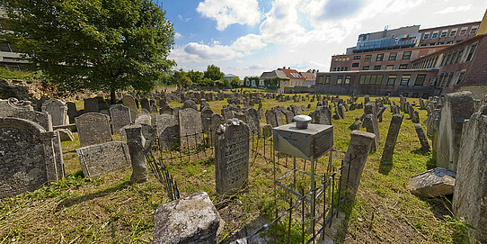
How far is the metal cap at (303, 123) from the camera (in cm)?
255.5
